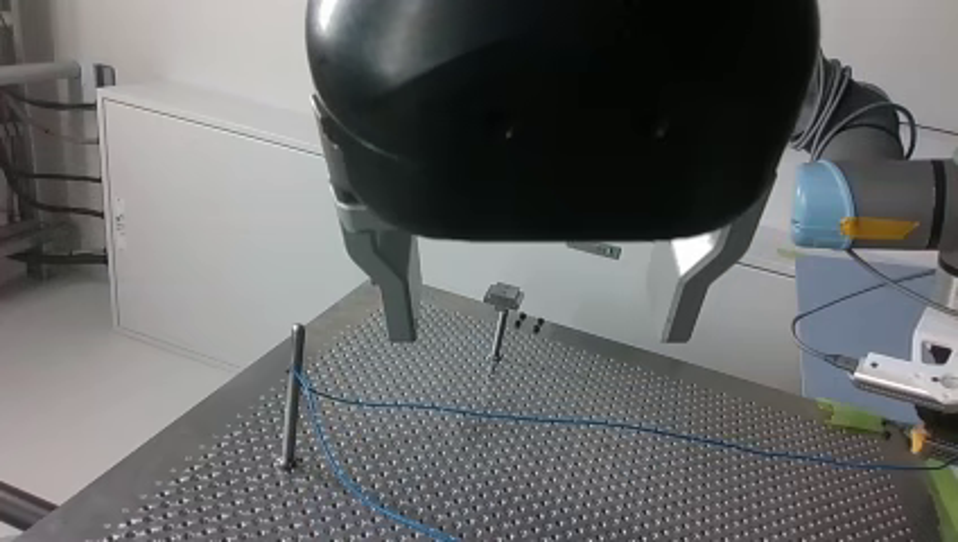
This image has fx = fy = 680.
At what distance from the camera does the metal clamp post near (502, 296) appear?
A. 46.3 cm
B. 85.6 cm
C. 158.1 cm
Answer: B
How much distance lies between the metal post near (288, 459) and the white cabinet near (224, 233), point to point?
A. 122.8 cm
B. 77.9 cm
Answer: A
